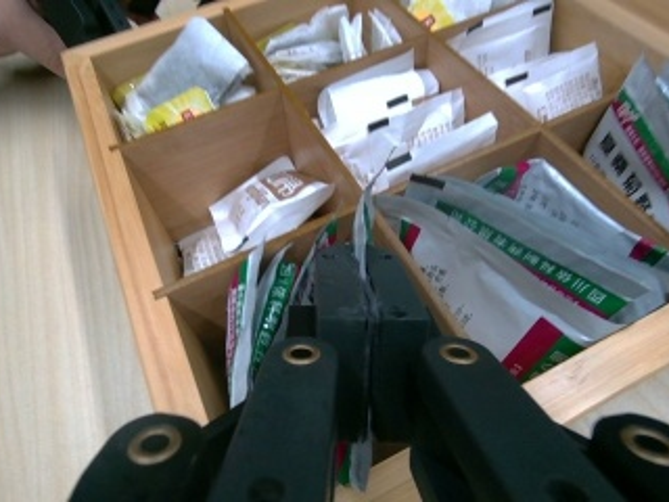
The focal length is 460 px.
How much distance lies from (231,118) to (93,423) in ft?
0.46

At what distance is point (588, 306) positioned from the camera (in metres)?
0.14

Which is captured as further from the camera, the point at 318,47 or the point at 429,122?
the point at 318,47

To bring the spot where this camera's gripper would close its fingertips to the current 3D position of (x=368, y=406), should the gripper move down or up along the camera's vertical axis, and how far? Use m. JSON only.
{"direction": "down", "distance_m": 0.022}

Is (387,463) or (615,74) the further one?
(615,74)

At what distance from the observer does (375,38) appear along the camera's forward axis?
0.22 m

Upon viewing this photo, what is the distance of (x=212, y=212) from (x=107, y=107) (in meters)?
0.06

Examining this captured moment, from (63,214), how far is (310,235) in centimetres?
18.3

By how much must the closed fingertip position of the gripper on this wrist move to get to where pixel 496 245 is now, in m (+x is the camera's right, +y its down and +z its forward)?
(0.046, -0.008, 0.030)

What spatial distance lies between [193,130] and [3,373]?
0.462 feet

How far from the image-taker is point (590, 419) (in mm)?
178

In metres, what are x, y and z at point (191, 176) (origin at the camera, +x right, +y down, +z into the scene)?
(-0.062, -0.032, 0.193)

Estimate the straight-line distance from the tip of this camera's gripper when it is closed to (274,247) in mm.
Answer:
34

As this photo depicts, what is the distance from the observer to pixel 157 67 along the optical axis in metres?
0.21

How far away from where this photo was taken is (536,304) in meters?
0.13

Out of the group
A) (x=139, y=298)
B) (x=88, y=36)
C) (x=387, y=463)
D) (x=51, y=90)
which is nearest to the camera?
(x=387, y=463)

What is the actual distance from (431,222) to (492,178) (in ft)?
0.09

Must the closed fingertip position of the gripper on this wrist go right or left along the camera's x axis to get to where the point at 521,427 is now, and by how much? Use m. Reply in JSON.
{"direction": "right", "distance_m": 0.019}

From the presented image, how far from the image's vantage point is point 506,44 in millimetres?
212

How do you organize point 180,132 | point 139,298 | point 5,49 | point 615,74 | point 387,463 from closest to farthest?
point 387,463 < point 139,298 < point 180,132 < point 615,74 < point 5,49

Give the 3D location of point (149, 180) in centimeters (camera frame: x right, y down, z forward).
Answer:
(-7.7, -2.9, 18.4)

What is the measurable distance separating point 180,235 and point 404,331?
16.4 centimetres

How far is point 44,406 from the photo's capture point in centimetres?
18.8

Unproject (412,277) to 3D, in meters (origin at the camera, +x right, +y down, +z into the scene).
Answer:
(0.019, 0.006, 0.113)

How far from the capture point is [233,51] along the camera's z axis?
0.20 metres

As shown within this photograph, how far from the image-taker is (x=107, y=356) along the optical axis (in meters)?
0.20
